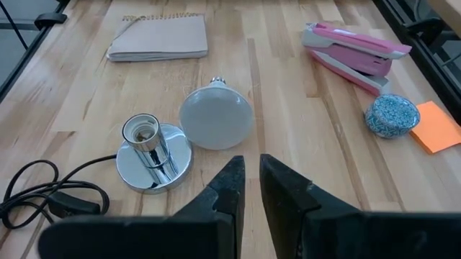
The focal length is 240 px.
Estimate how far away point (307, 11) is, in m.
0.528
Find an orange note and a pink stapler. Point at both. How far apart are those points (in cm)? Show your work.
Orange note: at (436, 133), depth ≈ 33.4 cm
Pink stapler: at (357, 55), depth ≈ 36.6 cm
Gap across the image ≈ 15.5 cm
Depth gap = 36.6 - 33.4 = 3.2 cm
Distance = √(gap across the image² + depth gap²) = √(15.5² + 3.2²) = 15.8 cm
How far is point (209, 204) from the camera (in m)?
0.064
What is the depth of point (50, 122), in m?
0.348
